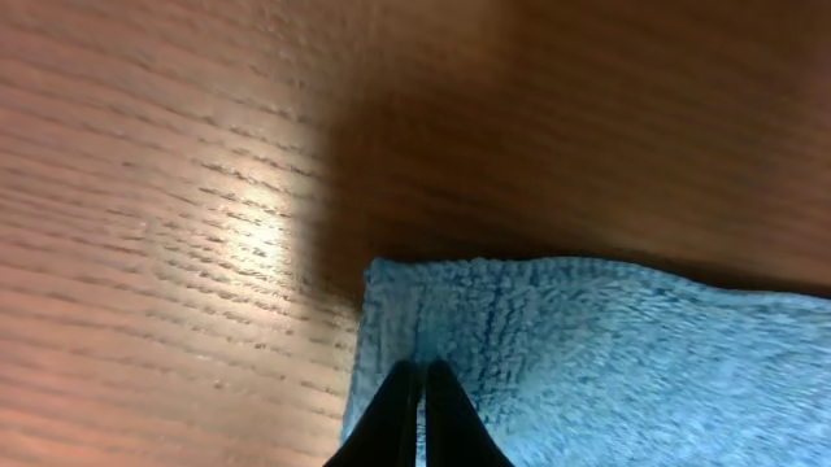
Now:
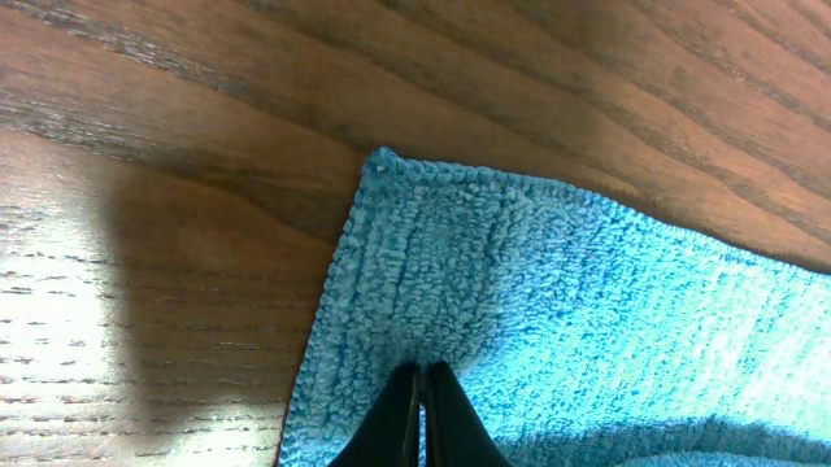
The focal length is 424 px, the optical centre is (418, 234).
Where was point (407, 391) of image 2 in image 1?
on the gripper
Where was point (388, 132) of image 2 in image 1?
moved
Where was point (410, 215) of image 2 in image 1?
moved
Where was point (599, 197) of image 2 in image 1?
moved
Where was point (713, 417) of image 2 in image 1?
out of view
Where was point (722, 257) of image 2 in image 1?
out of view
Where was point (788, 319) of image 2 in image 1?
out of view
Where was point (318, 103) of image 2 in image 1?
moved
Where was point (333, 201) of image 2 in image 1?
moved
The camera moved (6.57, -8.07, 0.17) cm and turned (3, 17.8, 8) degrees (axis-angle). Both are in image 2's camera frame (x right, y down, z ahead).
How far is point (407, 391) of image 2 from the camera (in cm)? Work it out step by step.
Match in image 1: it moves with the camera, so can't triangulate
Estimated depth ≈ 7.7 cm
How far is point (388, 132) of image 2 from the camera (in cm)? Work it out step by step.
Match in image 1: it moved, so can't triangulate
Estimated depth ≈ 7.9 cm
